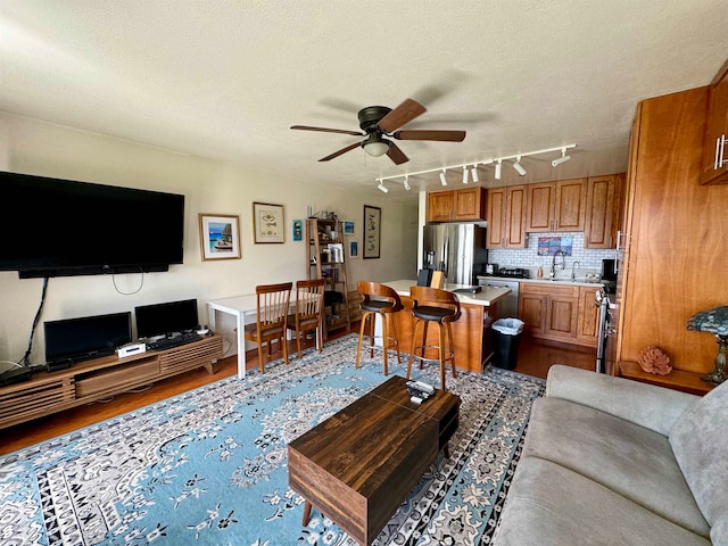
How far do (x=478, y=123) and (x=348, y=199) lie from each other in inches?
122

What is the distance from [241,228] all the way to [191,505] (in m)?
2.93

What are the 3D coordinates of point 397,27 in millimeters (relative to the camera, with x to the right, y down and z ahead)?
(154, -1124, 1343)

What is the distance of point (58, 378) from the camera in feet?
7.24

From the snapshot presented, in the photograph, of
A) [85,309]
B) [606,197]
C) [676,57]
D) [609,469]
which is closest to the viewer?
[609,469]

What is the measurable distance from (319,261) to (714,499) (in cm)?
400

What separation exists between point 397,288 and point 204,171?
2.63 m

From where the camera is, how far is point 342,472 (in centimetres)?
129

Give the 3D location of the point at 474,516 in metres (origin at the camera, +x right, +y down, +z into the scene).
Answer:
(0.57, 1.26, 1.51)

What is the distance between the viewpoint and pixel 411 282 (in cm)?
405

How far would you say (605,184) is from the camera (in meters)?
3.98

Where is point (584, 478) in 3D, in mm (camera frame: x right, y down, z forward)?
(888, 828, 1181)

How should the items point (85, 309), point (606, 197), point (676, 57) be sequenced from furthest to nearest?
point (606, 197)
point (85, 309)
point (676, 57)

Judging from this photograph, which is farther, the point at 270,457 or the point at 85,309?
the point at 85,309

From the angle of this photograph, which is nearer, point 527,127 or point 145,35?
point 145,35

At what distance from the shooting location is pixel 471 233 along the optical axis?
4707 mm

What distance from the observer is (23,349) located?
2.37 meters

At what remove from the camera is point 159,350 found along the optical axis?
276cm

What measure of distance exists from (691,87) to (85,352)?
4846 millimetres

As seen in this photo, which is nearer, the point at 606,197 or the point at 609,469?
the point at 609,469

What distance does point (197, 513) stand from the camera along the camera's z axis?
4.99ft

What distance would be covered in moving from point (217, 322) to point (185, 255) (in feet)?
2.92

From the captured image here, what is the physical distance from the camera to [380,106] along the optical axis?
80.0 inches
